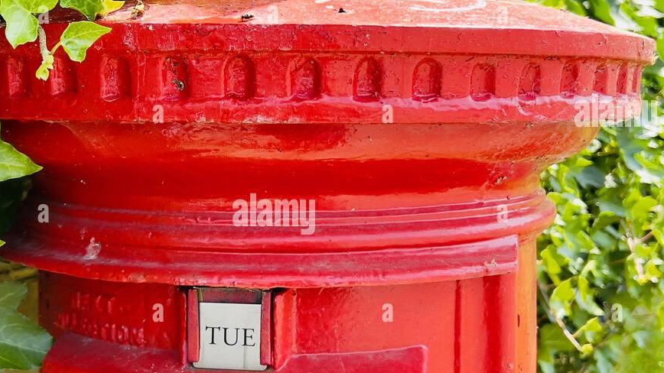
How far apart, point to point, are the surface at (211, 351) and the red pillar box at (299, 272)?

96 mm.

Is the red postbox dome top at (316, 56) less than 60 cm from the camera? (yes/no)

No.

